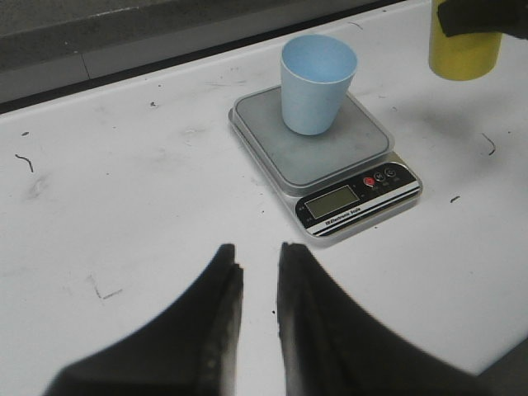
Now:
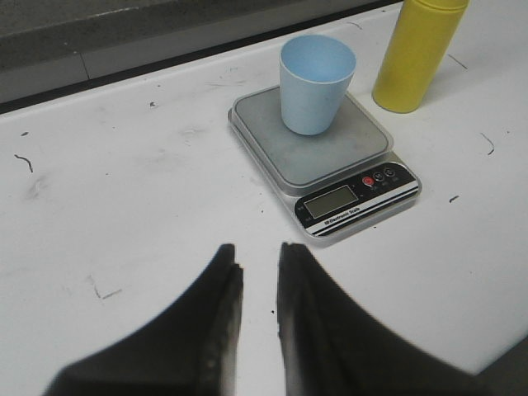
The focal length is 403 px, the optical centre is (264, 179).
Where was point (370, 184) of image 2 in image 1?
[371, 184]
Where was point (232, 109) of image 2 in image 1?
[232, 109]
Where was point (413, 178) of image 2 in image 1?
[414, 178]
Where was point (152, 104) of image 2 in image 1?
[152, 104]
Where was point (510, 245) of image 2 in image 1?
[511, 245]
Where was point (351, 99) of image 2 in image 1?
[351, 99]
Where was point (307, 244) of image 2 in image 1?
[307, 244]
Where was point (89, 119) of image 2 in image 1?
[89, 119]
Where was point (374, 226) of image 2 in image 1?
[375, 226]
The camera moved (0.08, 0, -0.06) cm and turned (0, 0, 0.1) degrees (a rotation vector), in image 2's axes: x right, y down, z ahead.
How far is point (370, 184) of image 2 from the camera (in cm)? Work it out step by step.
Same point in image 1: (371, 184)
Lens distortion: small
Corrected for the turn = (371, 184) rotated by (0, 0, -0.1) degrees = (371, 184)
Parallax in x = 371 - 370 = 1 px, too small to triangulate
Depth ≈ 42.7 cm
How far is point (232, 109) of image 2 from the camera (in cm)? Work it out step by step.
Same point in image 1: (232, 109)
Lens distortion: small
Corrected for the turn = (232, 109) rotated by (0, 0, -0.1) degrees = (232, 109)
Parallax in x = 232 - 232 = 0 px, too small to triangulate
Depth ≈ 46.2 cm
